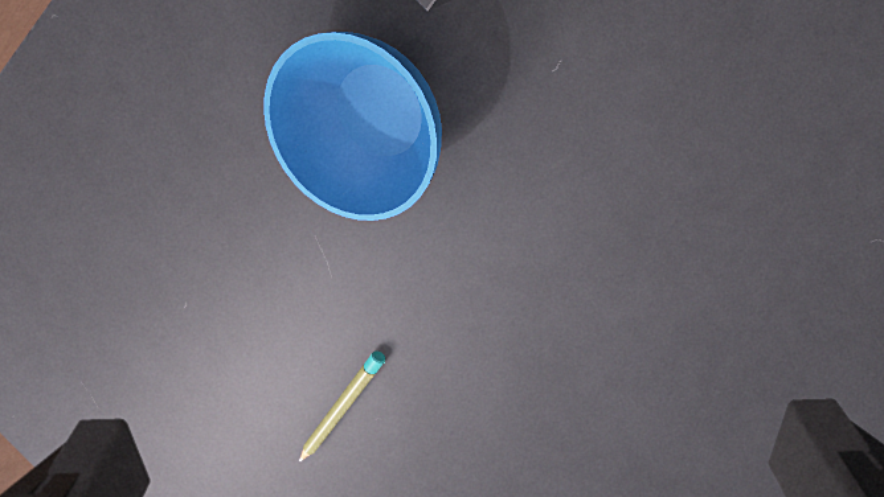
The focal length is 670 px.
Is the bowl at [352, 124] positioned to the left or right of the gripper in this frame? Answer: left
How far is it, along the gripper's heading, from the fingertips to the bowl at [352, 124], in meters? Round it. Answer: roughly 0.26 meters
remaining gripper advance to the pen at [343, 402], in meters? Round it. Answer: roughly 0.26 meters
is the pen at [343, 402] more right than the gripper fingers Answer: no
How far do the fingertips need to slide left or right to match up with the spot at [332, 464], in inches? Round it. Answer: 3 inches to the left
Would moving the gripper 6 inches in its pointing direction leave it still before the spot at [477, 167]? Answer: yes
